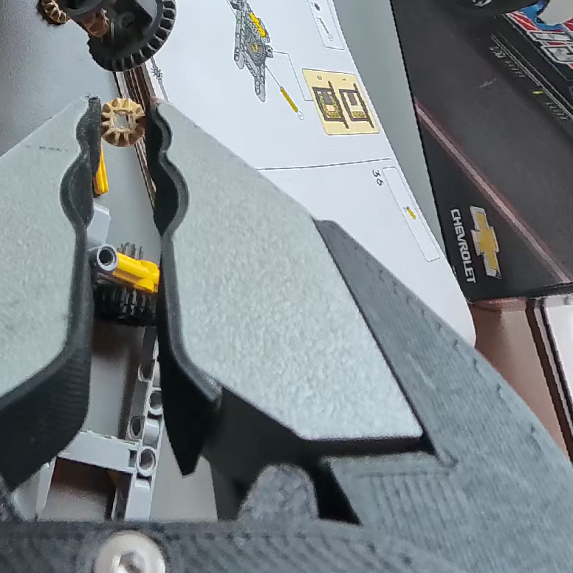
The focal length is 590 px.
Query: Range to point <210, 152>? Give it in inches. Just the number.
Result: 4.3
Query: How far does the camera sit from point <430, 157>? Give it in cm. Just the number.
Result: 42.3
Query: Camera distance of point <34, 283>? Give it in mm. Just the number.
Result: 78
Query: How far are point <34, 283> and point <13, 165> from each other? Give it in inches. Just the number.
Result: 1.2
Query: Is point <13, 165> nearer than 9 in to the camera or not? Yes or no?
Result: Yes
